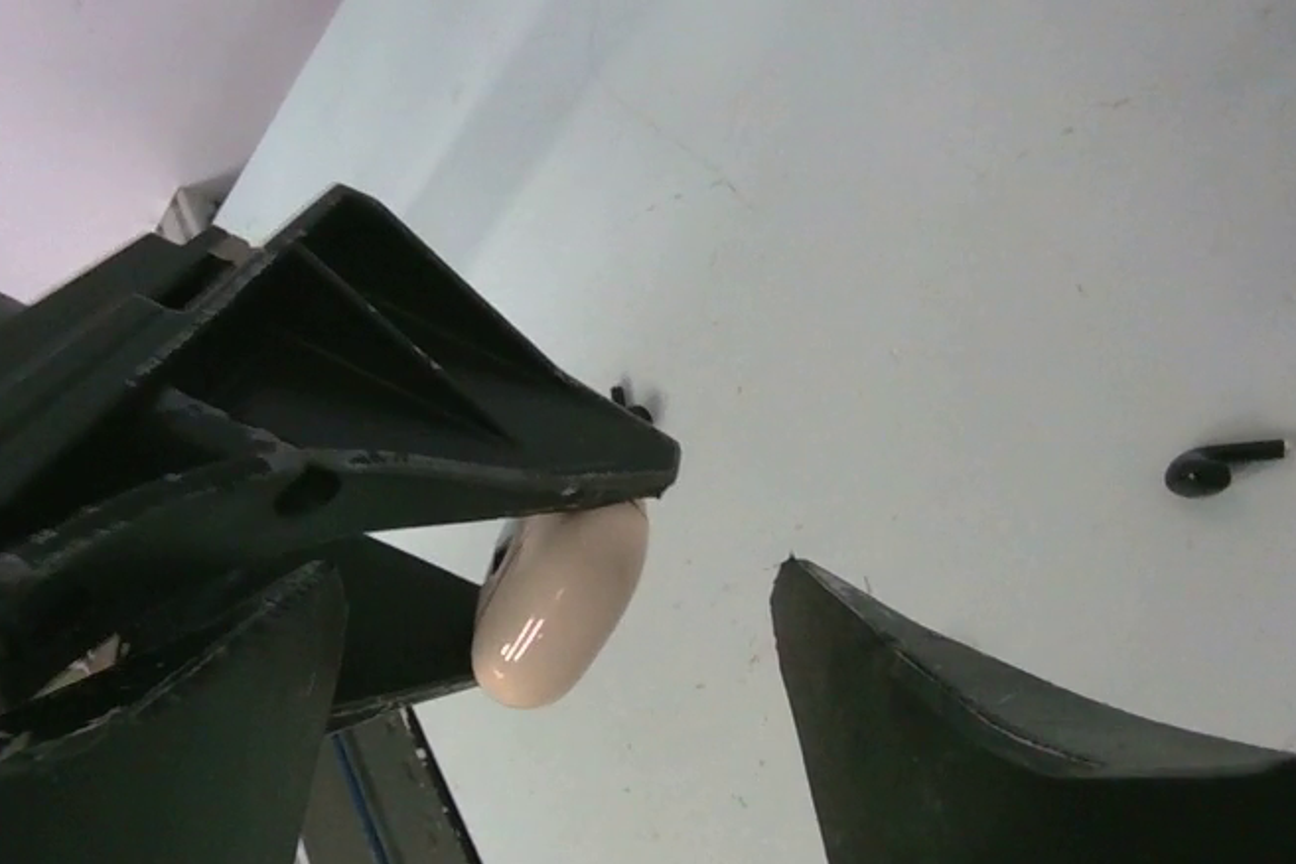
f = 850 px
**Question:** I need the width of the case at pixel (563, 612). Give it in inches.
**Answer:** Around 1.1 inches, I'd say.

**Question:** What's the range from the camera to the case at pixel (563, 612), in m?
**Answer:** Depth: 0.159 metres.

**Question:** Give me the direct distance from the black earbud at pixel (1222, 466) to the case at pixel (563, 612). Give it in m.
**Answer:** They're about 0.222 metres apart.

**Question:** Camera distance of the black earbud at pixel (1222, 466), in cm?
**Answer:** It's 25.3 centimetres away.

